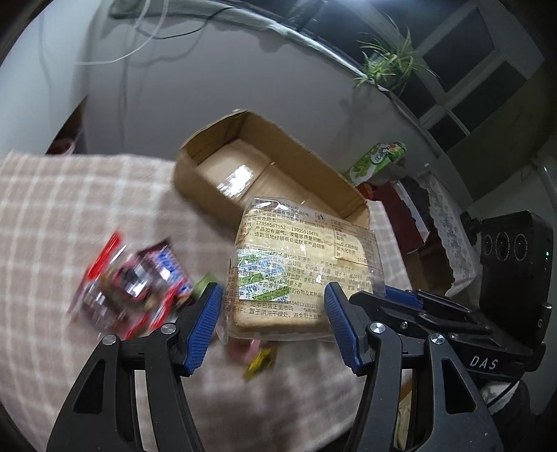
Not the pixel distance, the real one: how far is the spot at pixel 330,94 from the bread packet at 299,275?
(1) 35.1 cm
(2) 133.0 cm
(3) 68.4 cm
3
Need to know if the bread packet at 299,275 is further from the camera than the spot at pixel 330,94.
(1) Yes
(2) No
2
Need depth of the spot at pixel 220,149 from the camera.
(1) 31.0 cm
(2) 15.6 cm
1
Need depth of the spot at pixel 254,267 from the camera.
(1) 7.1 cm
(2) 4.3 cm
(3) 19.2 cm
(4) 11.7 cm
4
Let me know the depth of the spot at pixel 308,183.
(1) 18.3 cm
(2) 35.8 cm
2
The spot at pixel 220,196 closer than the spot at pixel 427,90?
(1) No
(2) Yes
2
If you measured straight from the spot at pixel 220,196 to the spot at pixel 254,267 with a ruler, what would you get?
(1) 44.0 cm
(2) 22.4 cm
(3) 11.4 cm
3
